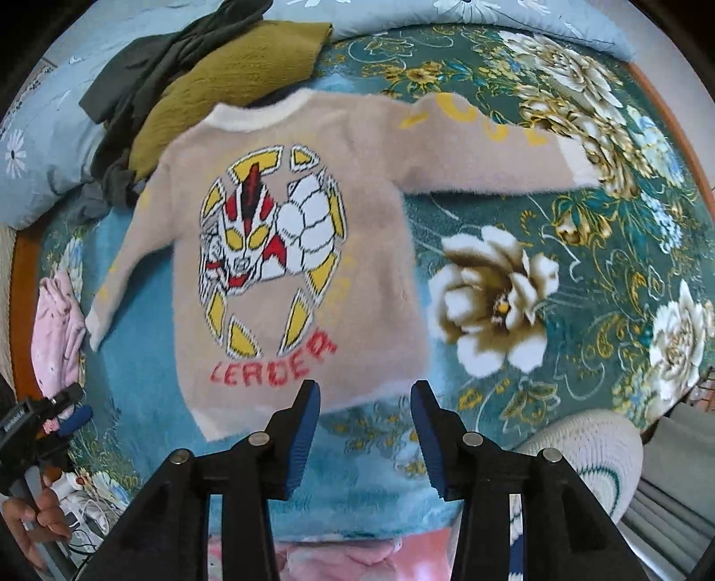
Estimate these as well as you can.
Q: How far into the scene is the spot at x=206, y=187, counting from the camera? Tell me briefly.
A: The spot at x=206, y=187 sits about 10.9 inches away.
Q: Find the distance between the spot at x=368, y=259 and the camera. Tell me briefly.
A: 11.0 inches.
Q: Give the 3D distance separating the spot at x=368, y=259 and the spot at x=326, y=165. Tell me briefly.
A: Straight line: 4.8 inches.
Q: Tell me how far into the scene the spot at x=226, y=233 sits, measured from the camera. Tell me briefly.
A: Depth: 11.4 inches.
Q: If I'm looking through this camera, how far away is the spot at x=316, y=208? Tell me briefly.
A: The spot at x=316, y=208 sits about 11.1 inches away.
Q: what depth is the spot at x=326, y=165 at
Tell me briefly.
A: Depth: 11.0 inches.
